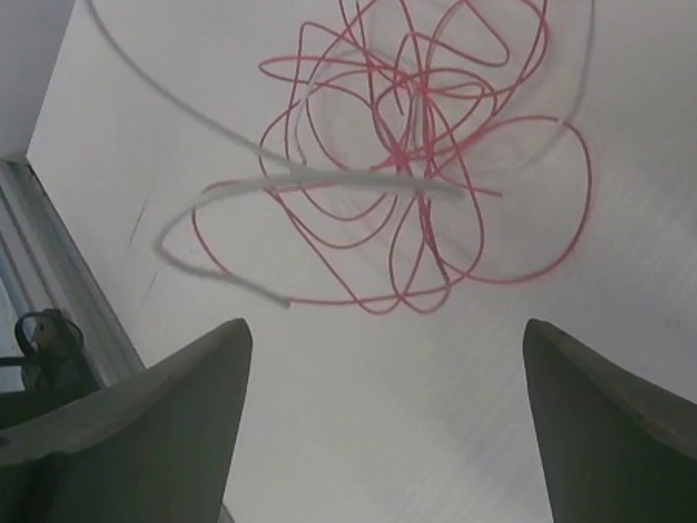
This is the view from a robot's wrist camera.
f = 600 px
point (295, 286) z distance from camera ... 0.285 meters
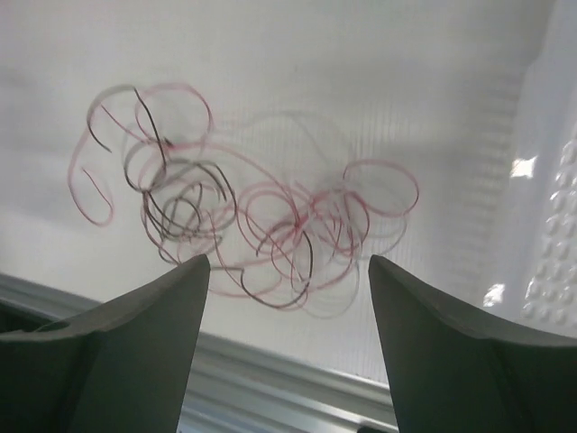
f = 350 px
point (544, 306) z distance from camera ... 0.249 meters
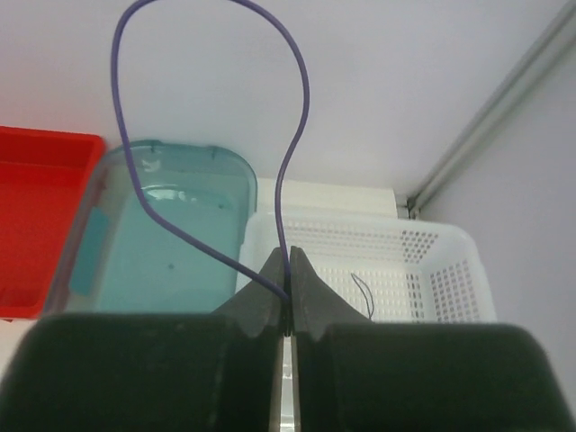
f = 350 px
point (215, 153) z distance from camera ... 0.583 meters
